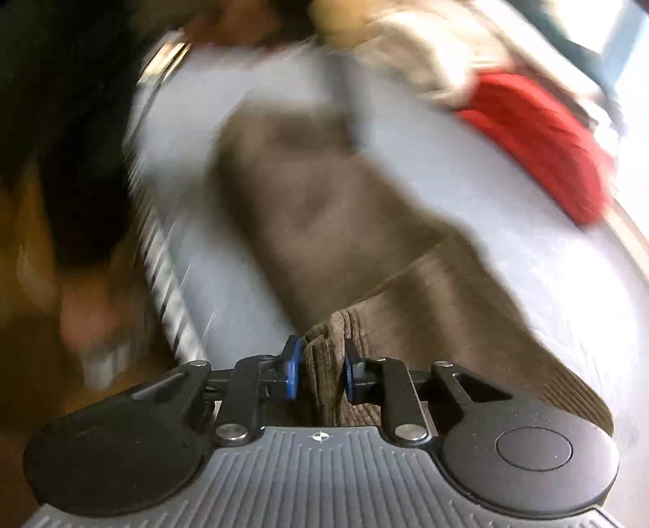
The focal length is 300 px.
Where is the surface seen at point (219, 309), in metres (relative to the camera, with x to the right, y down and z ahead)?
(-0.080, 0.026, 0.223)

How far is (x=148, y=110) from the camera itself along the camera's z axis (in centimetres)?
39.1

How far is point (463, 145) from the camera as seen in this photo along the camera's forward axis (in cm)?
69.0

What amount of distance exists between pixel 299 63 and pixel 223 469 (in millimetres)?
1017

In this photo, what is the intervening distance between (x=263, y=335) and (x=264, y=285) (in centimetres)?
4.6

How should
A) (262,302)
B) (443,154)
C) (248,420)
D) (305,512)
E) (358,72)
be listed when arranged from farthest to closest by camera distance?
(358,72), (443,154), (262,302), (248,420), (305,512)

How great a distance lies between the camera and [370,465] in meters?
0.050

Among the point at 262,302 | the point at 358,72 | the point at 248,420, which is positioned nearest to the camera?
the point at 248,420

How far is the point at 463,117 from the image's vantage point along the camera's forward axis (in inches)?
33.44

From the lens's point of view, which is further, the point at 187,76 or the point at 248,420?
the point at 187,76

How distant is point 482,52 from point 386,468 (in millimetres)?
1158

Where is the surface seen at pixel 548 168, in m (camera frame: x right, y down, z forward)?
(0.660, -0.314, 0.678)

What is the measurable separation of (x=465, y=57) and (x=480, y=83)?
0.137 metres

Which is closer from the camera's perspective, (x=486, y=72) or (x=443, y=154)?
(x=443, y=154)

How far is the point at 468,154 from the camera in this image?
0.655m

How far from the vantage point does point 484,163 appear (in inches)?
26.07

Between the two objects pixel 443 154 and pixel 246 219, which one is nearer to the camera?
pixel 246 219

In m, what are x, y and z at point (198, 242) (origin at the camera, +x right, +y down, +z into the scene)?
(-0.112, -0.029, 0.256)

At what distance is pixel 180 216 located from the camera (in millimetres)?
270

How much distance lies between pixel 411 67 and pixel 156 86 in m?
0.902

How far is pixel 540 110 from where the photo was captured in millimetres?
612

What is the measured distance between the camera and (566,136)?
580 mm

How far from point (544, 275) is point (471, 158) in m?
0.365
